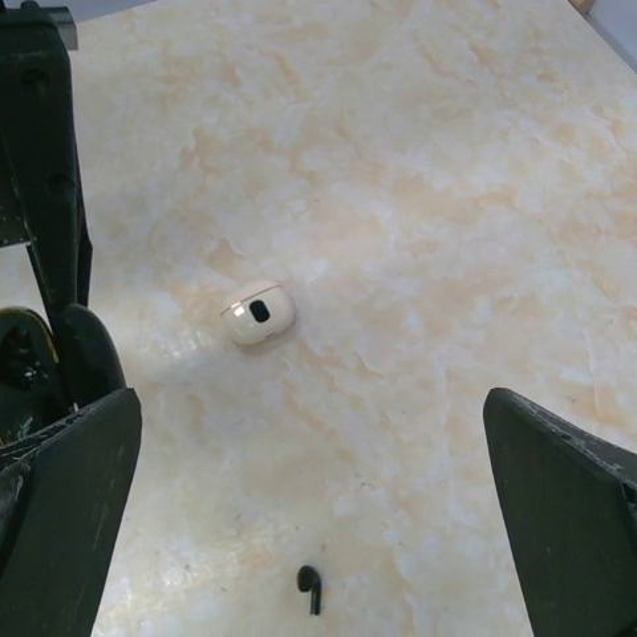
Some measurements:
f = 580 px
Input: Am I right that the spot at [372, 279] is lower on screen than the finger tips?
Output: No.
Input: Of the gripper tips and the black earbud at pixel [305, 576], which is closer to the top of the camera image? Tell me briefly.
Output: The gripper tips are closer to the top edge than the black earbud at pixel [305, 576].
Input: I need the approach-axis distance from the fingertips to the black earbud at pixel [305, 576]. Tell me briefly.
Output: Roughly 3.4 cm.
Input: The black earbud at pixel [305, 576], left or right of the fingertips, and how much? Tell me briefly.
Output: Probably 1.1 cm to the left.
